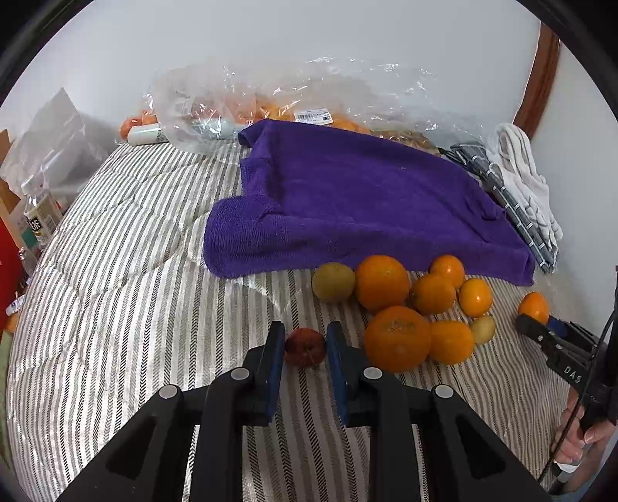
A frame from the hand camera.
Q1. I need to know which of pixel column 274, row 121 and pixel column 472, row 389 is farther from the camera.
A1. pixel column 274, row 121

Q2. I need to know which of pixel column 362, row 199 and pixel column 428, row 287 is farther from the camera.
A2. pixel column 362, row 199

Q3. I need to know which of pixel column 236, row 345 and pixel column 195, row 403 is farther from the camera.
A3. pixel column 236, row 345

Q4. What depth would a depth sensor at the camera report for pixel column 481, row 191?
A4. 277 mm

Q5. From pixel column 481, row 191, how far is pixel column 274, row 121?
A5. 318 mm

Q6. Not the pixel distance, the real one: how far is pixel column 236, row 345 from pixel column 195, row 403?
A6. 58 mm

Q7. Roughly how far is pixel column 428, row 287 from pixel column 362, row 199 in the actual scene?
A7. 119 mm

